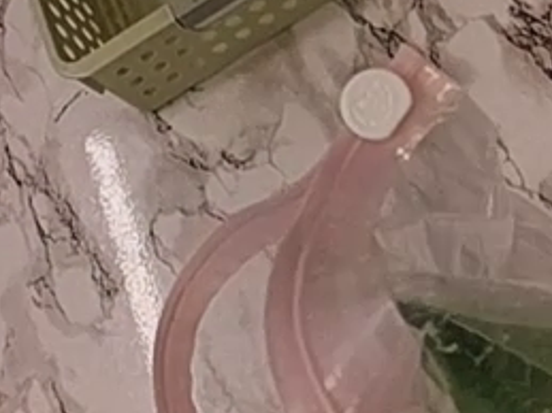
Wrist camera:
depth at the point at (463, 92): 0.359 m
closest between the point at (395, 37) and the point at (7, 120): the point at (395, 37)
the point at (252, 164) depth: 0.387 m
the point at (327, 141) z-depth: 0.378 m
